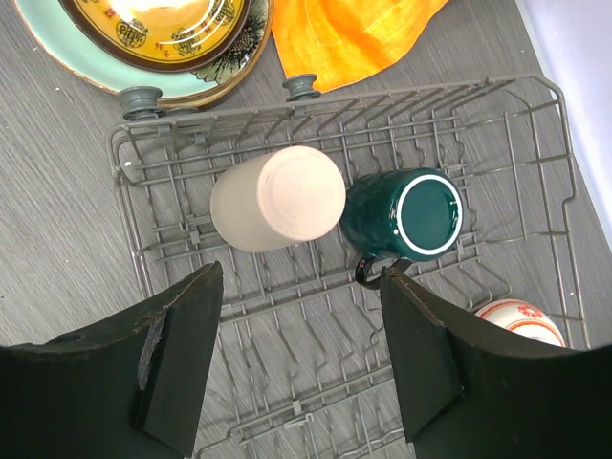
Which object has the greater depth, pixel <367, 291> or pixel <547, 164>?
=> pixel <547, 164>
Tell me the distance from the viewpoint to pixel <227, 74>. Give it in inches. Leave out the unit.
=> 12.8
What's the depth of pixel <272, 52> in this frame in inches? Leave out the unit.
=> 14.6
